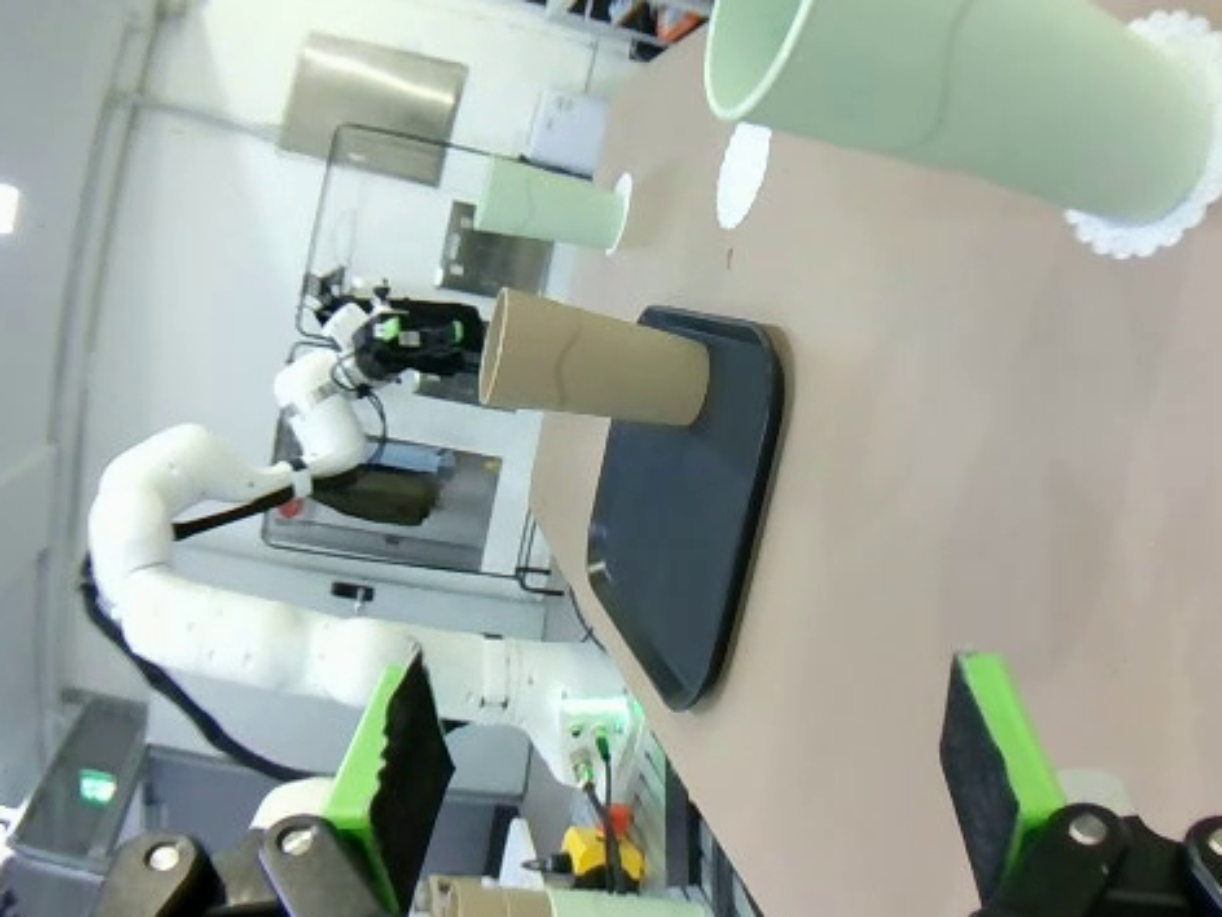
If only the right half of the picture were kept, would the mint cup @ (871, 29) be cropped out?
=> no
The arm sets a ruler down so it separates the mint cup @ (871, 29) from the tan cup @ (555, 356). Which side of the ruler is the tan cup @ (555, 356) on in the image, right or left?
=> left
